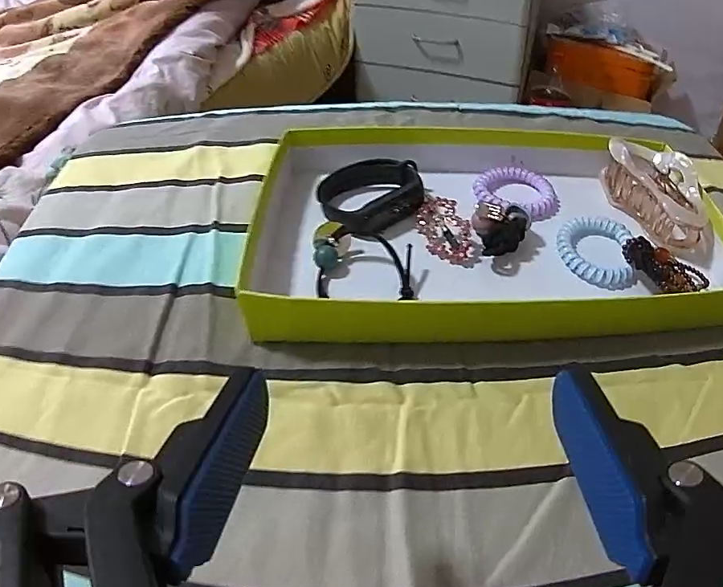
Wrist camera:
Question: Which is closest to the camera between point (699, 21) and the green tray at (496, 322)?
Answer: the green tray at (496, 322)

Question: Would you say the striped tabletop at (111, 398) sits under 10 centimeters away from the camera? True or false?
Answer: false

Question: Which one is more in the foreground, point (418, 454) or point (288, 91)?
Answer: point (418, 454)

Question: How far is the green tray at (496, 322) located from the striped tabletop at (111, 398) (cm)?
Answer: approx. 19 centimeters

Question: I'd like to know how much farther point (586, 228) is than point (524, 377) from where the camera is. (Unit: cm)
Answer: approx. 6 centimeters

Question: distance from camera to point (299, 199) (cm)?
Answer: approx. 31 centimeters

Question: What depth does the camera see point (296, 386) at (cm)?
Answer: approx. 22 centimeters

